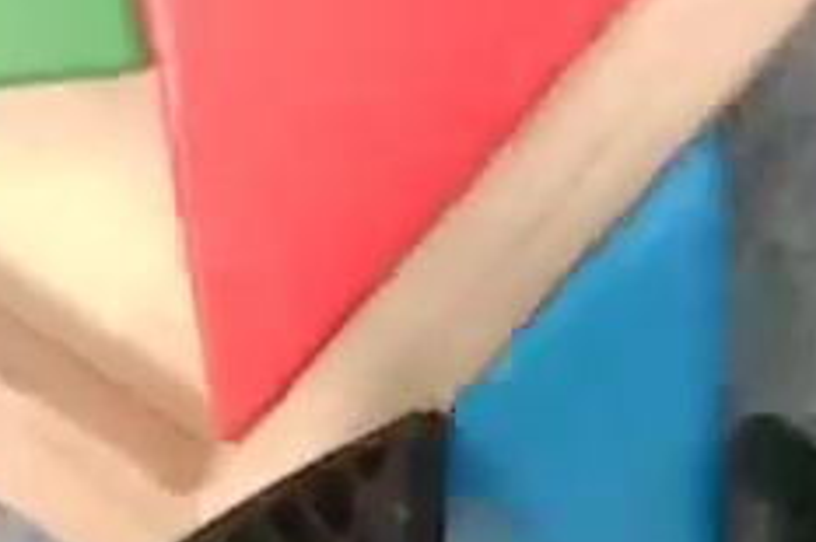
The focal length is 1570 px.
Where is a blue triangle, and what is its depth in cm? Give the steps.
Location: (586, 445)
Endpoints: (457, 414), (719, 414)
Size in pixels = 719 - 457 = 262 px
True size ~ 2.0 cm
Distance = focal length * true size / size in pixels = 1570 * 2.0 / 262 = 12.0 cm
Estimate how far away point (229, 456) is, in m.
0.12
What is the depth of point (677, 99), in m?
0.11
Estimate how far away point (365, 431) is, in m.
0.12
